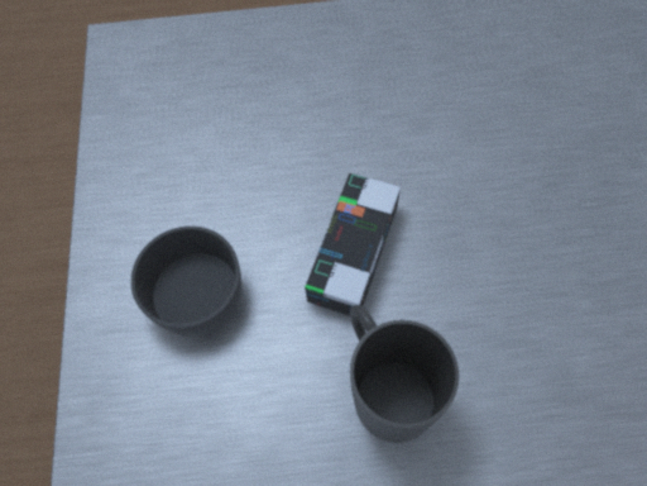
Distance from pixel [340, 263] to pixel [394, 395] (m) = 0.13
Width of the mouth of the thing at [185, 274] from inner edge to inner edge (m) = 0.10
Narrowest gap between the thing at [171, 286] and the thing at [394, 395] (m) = 0.11
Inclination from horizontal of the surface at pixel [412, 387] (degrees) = 0
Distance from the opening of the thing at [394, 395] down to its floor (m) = 0.10
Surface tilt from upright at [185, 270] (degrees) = 90
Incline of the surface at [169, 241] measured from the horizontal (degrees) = 85
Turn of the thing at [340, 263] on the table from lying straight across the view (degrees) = 71
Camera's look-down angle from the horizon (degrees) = 65
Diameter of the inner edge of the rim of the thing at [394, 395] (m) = 0.08
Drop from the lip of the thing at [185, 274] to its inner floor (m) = 0.05
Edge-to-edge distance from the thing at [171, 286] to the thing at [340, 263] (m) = 0.06
